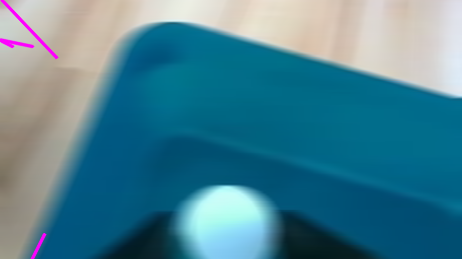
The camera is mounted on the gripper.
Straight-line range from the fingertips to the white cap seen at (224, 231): 0.7 centimetres.
